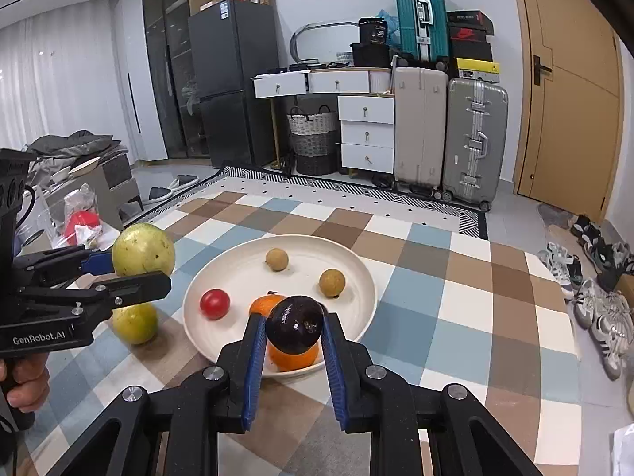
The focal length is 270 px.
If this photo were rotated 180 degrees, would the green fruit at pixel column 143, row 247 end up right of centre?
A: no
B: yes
B
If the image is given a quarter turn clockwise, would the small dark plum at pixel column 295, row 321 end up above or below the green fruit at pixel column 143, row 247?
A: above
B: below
B
